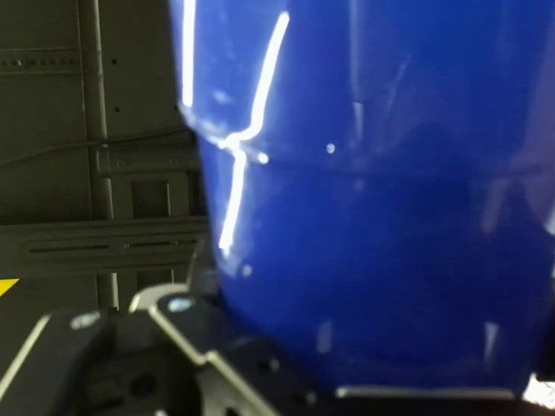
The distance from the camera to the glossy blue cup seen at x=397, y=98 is 0.08 m.
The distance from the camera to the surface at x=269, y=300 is 0.11 m.
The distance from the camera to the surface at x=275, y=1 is 0.08 m.
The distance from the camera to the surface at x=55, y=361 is 0.10 m.
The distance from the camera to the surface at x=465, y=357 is 0.11 m.
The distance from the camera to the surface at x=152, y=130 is 0.86 m.
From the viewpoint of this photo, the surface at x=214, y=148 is 0.10 m away.
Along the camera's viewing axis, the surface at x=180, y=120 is 0.87 m out.
